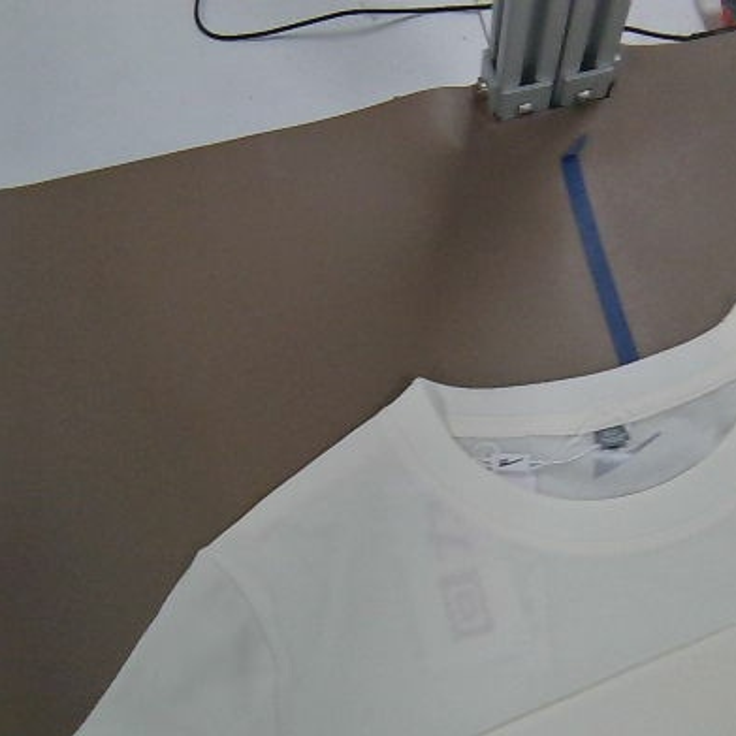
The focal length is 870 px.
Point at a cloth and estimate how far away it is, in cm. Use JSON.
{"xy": [439, 582], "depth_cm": 40.3}
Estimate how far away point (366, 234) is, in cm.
46.5
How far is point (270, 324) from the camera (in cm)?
45.3
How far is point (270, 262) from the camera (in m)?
0.46
